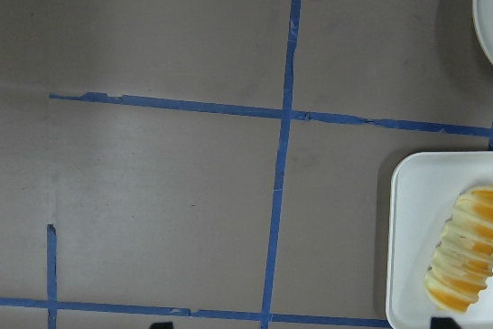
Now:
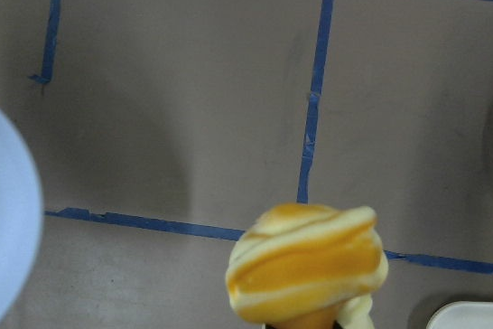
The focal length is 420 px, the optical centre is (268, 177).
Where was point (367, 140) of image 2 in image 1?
[342, 24]
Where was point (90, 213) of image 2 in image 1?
[109, 96]
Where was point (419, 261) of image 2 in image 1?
[383, 124]
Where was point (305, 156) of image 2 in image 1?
[290, 40]
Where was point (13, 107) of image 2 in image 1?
[27, 2]
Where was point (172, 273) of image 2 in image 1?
[184, 144]
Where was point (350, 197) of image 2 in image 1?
[328, 73]
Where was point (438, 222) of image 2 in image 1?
[398, 92]
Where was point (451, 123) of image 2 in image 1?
[410, 7]
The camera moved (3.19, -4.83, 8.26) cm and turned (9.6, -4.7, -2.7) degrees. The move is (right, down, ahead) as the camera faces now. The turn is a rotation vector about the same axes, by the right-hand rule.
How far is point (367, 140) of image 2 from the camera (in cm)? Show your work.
Match in image 1: (342, 24)
Lens distortion: small
Corrected for the turn = (342, 24) rotated by (-9.6, 4.7, 2.7) degrees = (379, 102)
Disparity in y = 102 - 140 = -38 px
Pixels from centre = 102 - 177 = -75 px
Depth = (focal length * move down - pixels from centre * move ahead) / disparity = (420 * (-4.83) - (-75) * 8.26) / (-38) = (-2028.6 - (-619.5)) / (-38) = -1409.1 / (-38) = 37.1 cm
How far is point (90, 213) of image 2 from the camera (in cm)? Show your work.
Match in image 1: (109, 96)
Lens distortion: small
Corrected for the turn = (109, 96) rotated by (-9.6, 4.7, 2.7) degrees = (152, 162)
Disparity in x = 152 - 90 = 62 px
Pixels from centre = 152 - 268 = -116 px
Depth = (focal length * move right - pixels from centre * move ahead) / disparity = (420 * 3.19 - (-116) * 8.26) / 62 = (1339.8 - (-958.16)) / 62 = 2297.96 / 62 = 37.1 cm
